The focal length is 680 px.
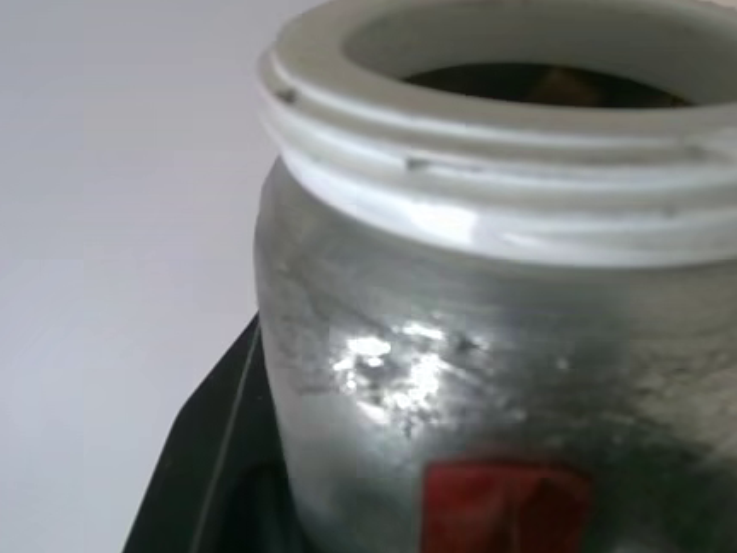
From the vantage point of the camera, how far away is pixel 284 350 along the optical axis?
0.062 m

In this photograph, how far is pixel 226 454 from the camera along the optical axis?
62mm

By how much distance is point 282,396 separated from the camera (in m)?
0.064

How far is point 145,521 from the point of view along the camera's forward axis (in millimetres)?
60

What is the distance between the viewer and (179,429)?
0.067 meters

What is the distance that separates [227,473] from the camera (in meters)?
0.060
